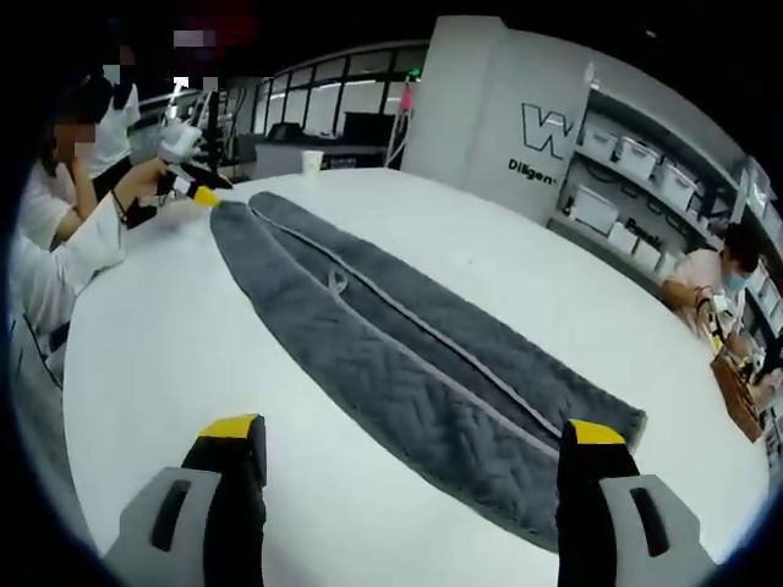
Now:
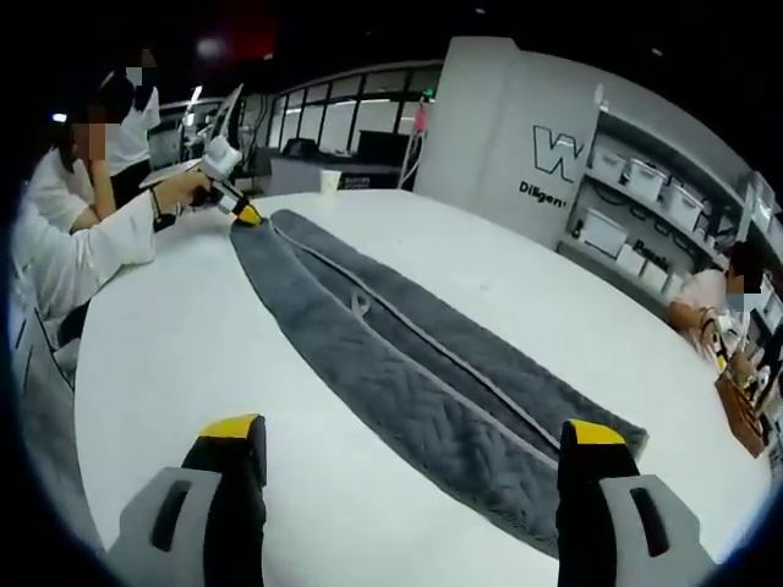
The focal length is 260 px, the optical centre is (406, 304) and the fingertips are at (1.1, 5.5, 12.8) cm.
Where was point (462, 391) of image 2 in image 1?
[446, 370]
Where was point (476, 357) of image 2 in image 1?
[461, 333]
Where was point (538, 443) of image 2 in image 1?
[530, 426]
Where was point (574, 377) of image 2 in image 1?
[566, 354]
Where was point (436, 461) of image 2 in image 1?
[417, 448]
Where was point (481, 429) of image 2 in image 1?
[466, 412]
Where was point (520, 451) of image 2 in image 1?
[510, 436]
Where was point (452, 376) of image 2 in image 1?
[434, 354]
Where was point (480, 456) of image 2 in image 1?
[465, 442]
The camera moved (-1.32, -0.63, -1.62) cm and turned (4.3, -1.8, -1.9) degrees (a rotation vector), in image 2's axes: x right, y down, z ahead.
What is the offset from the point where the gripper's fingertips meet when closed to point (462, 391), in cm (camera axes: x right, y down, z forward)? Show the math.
In image 1: (446, 370)
Lens distortion: small
With the camera's turn undone = (446, 370) rotated by (-4.3, 1.8, 1.9) degrees = (453, 393)
Disparity in x = 453 - 462 = -9 px, too small to triangulate
Depth by eye: about 22.9 cm
Right of the camera: about 5.2 cm
Down from the camera: about 8.1 cm
From the fingertips = (right, down, depth) - fingertips = (5.2, 8.1, 22.9) - (1.1, 5.5, 12.8) = (4.1, 2.6, 10.1) cm
If I closed now, would that point be between the fingertips? no
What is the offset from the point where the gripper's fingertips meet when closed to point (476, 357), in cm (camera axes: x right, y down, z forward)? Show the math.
In image 1: (461, 333)
Lens distortion: small
With the camera's turn undone = (461, 333) rotated by (-4.3, 1.8, 1.9) degrees = (469, 355)
Disparity in x = 469 - 476 = -7 px, too small to triangulate
Depth by eye: about 26.7 cm
Right of the camera: about 7.5 cm
Down from the camera: about 5.7 cm
From the fingertips = (right, down, depth) - fingertips = (7.5, 5.7, 26.7) - (1.1, 5.5, 12.8) = (6.4, 0.2, 13.9) cm
If I closed now, would that point be between the fingertips? no
